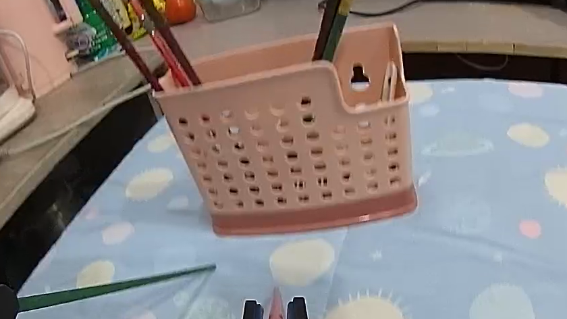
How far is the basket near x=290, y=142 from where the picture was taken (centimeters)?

Roughly 31.0 cm.

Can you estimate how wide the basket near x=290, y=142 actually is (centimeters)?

Roughly 17.9 cm.

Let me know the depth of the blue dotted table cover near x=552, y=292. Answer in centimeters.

Roughly 24.8 cm.

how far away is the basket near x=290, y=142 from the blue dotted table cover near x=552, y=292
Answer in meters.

Roughly 0.225 m.

